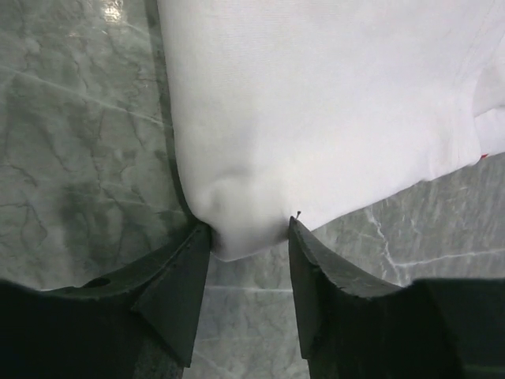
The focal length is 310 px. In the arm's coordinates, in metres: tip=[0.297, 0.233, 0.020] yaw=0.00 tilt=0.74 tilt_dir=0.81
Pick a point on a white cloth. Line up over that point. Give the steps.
White cloth: pixel (316, 106)
Where the gripper would land: (247, 226)
Gap right in the picture ≈ 0.038 m
Gap up in the picture ≈ 0.054 m
Picture right, in the arm's axes = (cos(yaw), sin(yaw)) = (cos(0.00), sin(0.00)) = (1.000, 0.000)
Picture up, in the arm's axes = (-sin(yaw), cos(yaw)) = (0.000, 1.000)
Move = gap right * picture right + gap up * picture up = 0.038 * (1.000, 0.000) + 0.054 * (0.000, 1.000) = (0.038, 0.054) m
Target = tip + move = (0.297, 0.233) + (0.038, 0.054) = (0.335, 0.287) m
Length of the move = sqrt(0.038^2 + 0.054^2) = 0.066 m
Lined up before the move (within 0.02 m)? 0.066 >= 0.02, so no
